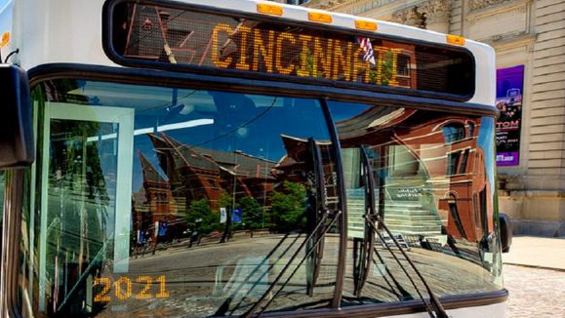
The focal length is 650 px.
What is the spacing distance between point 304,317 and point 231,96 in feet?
3.66

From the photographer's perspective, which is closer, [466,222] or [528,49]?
[466,222]

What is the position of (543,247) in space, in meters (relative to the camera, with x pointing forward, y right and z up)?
(23.36, 8.45, -3.01)

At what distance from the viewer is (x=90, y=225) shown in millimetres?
2711

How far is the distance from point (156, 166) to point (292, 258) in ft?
2.67

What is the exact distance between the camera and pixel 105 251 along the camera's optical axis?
8.95 feet

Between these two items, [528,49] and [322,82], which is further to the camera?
[528,49]

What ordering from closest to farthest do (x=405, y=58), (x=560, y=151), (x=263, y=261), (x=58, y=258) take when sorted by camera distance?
(x=58, y=258) < (x=263, y=261) < (x=405, y=58) < (x=560, y=151)

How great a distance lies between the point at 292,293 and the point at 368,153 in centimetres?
85

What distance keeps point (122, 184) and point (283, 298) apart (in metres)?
0.96

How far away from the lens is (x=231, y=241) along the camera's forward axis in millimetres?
3073

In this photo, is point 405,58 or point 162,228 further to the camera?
point 405,58

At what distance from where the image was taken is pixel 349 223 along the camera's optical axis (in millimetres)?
3348

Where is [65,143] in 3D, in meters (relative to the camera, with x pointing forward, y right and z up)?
(2.70, -0.93, 0.07)

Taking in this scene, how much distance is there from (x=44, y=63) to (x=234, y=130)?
92 cm

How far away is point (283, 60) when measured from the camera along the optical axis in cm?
329

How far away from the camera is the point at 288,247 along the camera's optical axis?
126 inches

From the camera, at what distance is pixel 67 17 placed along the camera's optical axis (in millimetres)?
2729

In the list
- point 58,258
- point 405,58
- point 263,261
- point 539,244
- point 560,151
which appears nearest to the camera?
point 58,258

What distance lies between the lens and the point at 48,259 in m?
2.64

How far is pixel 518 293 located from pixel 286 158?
35.5 ft

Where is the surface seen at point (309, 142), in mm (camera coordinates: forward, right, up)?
(3288, 120, 74)

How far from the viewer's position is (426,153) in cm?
388
